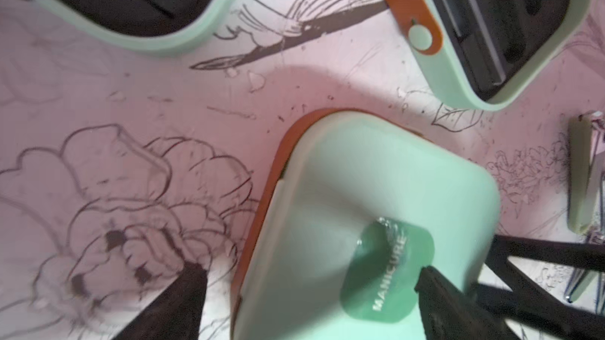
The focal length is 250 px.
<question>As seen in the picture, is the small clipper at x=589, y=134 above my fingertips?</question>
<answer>yes</answer>
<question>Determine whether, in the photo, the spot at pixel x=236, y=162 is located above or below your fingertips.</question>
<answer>above</answer>
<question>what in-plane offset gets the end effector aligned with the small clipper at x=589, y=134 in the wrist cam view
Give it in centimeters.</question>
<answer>18.3 right, 1.5 up</answer>
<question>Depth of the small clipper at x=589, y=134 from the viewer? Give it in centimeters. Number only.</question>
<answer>16.6</answer>
